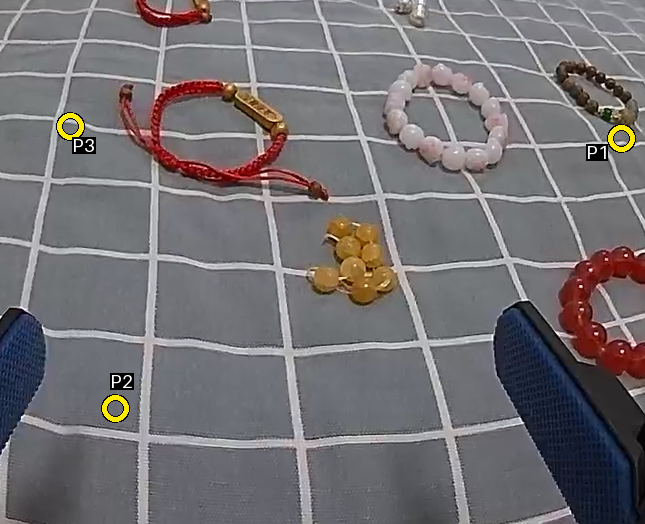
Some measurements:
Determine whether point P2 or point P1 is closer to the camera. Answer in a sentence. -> That's point P2.
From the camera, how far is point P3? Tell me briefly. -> About 23.9 centimeters from the camera.
